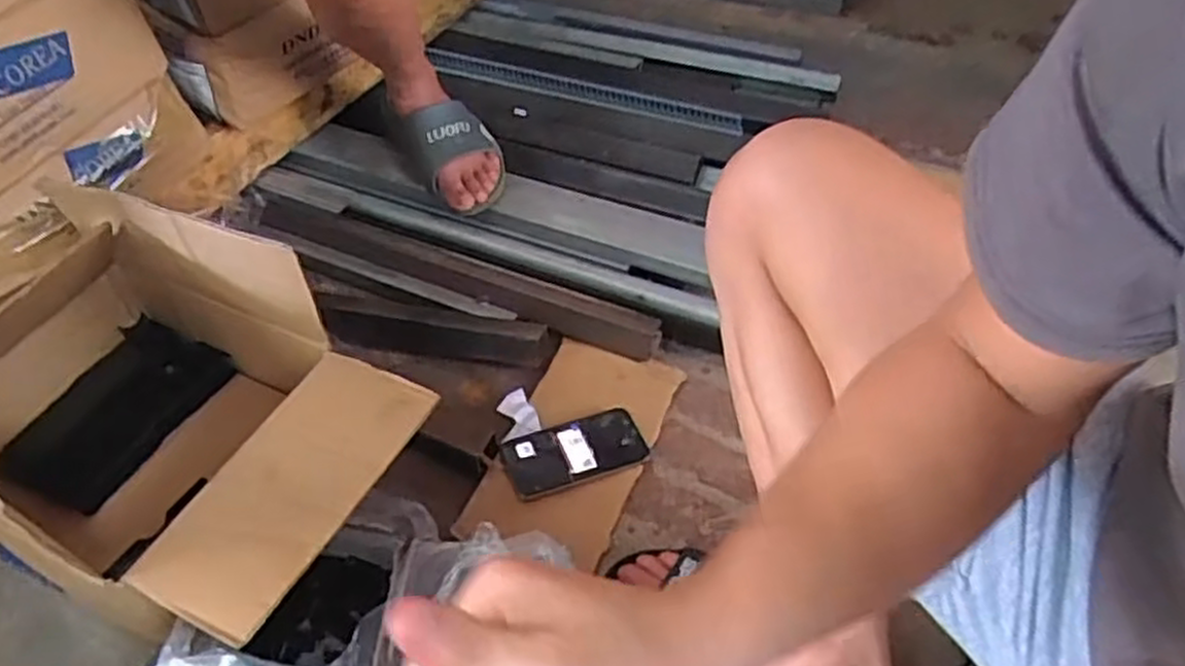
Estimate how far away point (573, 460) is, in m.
0.832
